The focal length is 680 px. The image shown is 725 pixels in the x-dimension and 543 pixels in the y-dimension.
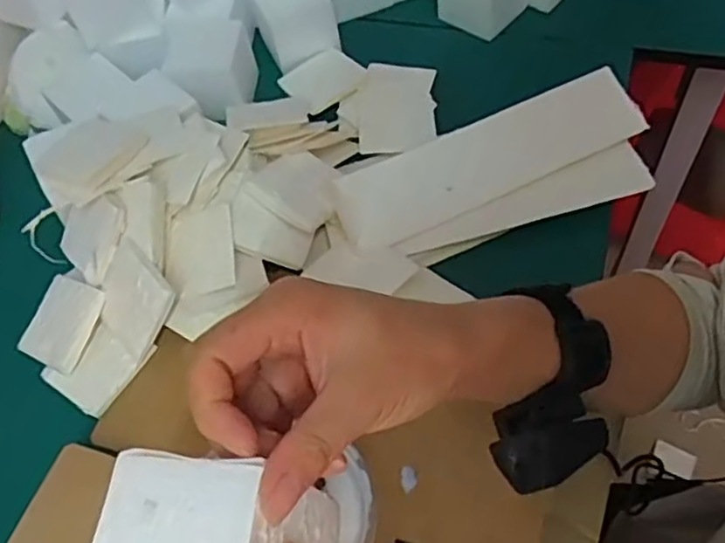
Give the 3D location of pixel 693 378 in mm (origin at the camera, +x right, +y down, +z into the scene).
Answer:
(193, 62, 395)

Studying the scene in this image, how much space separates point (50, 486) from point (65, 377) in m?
0.098

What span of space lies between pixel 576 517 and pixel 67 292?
0.409 meters

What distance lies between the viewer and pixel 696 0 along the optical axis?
110.1cm

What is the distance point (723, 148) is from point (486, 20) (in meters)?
0.598

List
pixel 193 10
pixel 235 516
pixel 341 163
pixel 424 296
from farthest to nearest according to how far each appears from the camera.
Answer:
pixel 193 10, pixel 341 163, pixel 424 296, pixel 235 516

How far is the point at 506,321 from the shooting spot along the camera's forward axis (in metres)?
0.306

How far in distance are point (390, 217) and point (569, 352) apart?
0.772 feet

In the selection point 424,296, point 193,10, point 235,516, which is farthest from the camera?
point 193,10

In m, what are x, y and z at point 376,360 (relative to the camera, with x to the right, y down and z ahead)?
(0.005, 0.035, 0.263)

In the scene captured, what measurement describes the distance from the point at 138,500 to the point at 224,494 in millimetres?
37

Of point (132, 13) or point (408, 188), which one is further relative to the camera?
point (132, 13)

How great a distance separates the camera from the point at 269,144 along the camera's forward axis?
572mm

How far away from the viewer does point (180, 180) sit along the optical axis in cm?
53.1

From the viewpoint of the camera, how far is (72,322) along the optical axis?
52.4 cm

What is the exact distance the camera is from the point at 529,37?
0.673 m

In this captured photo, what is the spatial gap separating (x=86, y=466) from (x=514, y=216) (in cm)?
36.2

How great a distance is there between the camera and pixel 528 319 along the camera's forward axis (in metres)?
0.322

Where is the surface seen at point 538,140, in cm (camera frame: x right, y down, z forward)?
(14.3, -10.7, 55.2)

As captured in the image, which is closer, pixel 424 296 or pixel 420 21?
pixel 424 296

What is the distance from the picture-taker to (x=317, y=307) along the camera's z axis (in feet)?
0.875

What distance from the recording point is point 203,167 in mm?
530

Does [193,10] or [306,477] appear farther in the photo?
[193,10]
